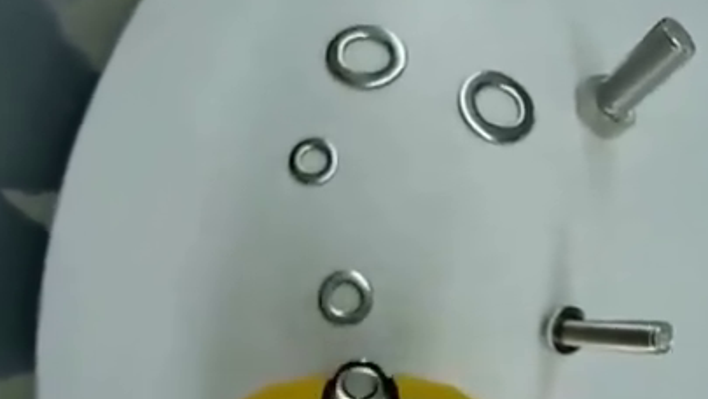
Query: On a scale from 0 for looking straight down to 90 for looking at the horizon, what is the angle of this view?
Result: 16°
